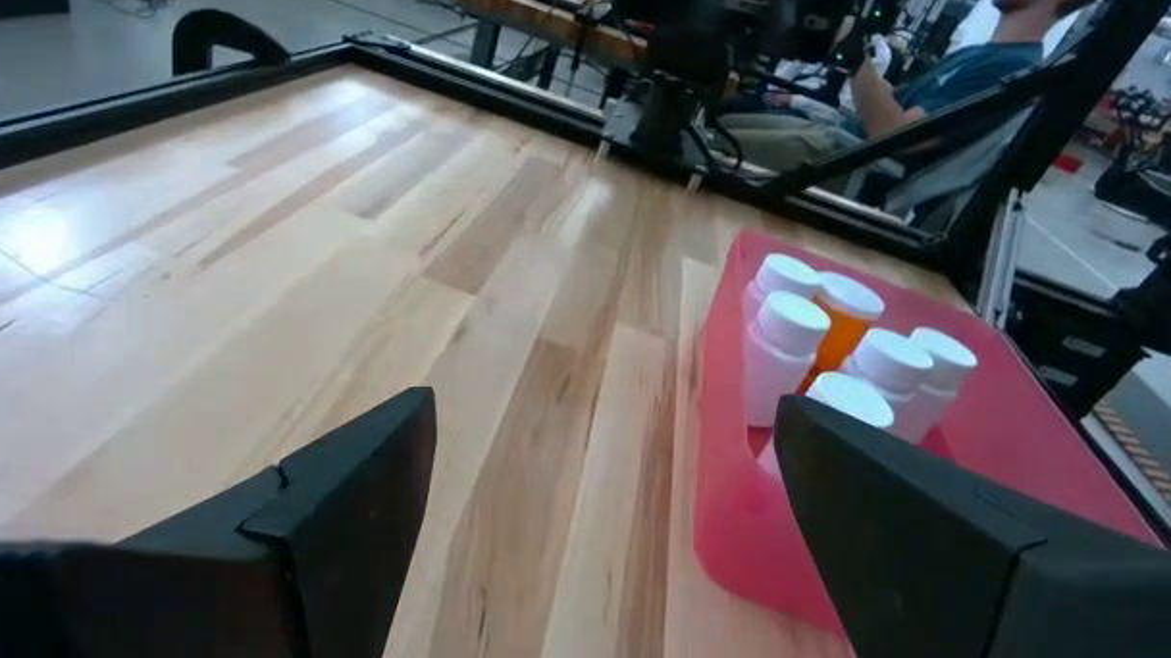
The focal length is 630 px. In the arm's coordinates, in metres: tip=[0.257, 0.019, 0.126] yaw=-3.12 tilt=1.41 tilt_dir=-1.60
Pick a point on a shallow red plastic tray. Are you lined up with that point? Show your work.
Shallow red plastic tray: pixel (1006, 435)
Going straight down, the gripper lands: below the image
Offset right in the image: about 0.282 m
Offset up in the image: about 0.188 m
Image right, in the arm's axes = (cos(yaw), sin(yaw)) = (cos(-3.12), sin(-3.12)) = (-1.000, -0.022)
Image up, in the arm's axes = (-sin(yaw), cos(yaw)) = (0.022, -1.000)
Move = offset right * image right + offset up * image up = 0.282 * (-1.000, -0.022) + 0.188 * (0.022, -1.000) = (-0.278, -0.194) m
Goal = tip + move = (0.257, 0.019) + (-0.278, -0.194) = (-0.021, -0.175) m
Length of the move = sqrt((-0.278)^2 + (-0.194)^2) = 0.339 m
Lined up (within 0.02 m)? 0.339 >= 0.02, so no
